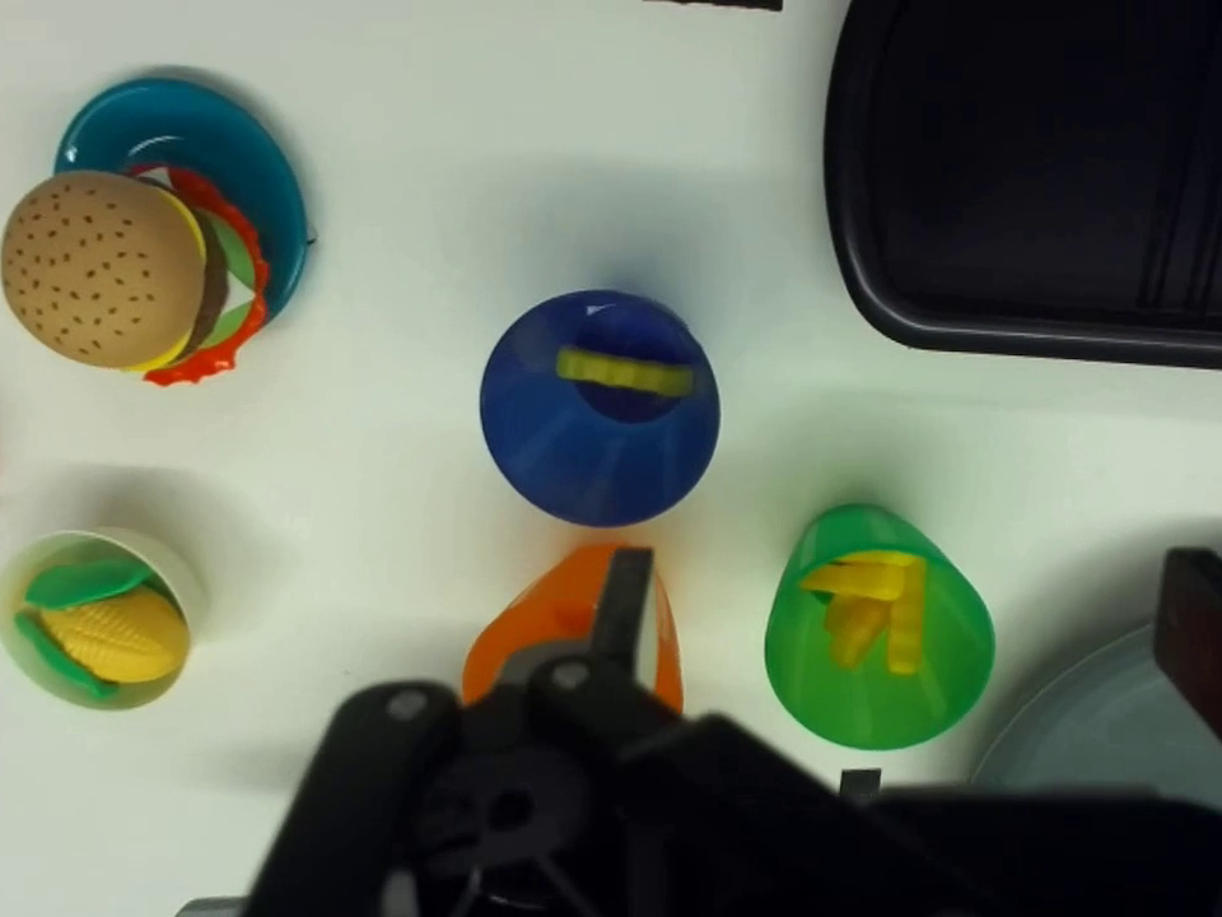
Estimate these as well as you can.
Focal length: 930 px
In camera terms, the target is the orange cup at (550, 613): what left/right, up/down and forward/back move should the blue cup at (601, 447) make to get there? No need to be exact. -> left: 14 millimetres / down: 59 millimetres / back: 32 millimetres
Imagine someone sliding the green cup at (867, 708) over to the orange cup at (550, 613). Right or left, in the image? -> left
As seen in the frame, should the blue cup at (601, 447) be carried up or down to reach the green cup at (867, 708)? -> down
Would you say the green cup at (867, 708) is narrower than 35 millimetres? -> no
